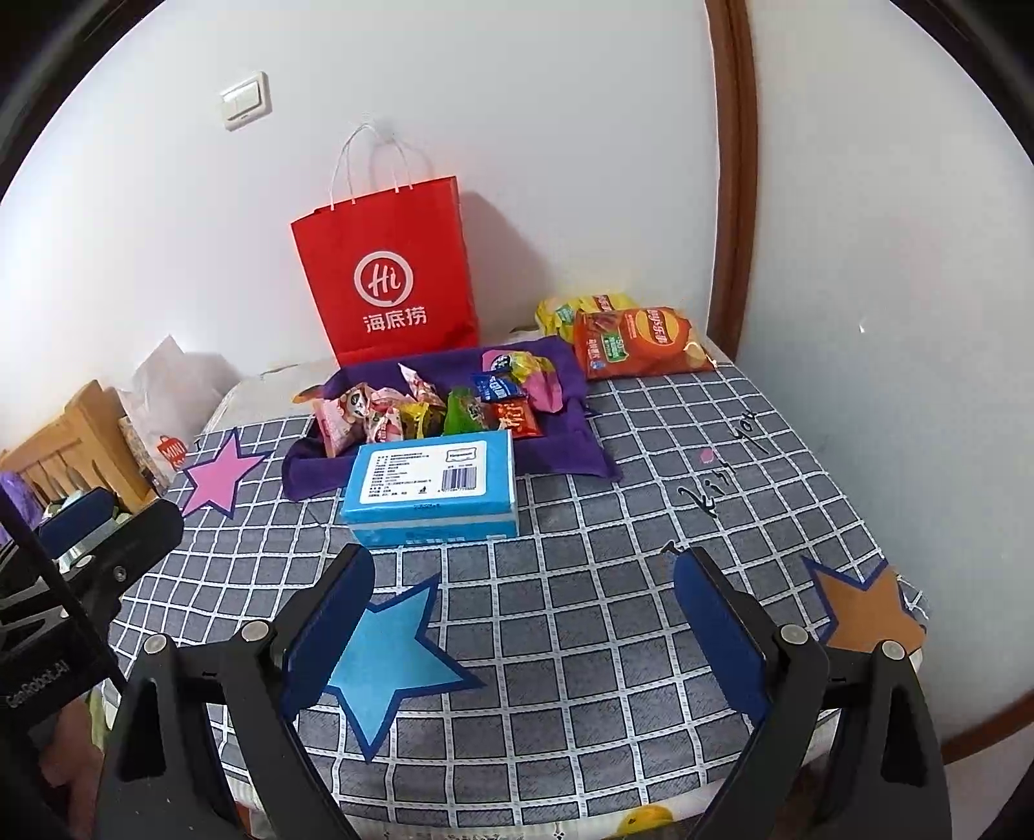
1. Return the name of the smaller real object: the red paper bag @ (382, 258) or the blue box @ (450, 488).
the blue box
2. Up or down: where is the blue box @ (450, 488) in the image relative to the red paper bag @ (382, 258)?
down
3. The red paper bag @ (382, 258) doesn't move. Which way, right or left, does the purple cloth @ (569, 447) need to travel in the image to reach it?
left
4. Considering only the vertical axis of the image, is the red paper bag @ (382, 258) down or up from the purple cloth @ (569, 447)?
up
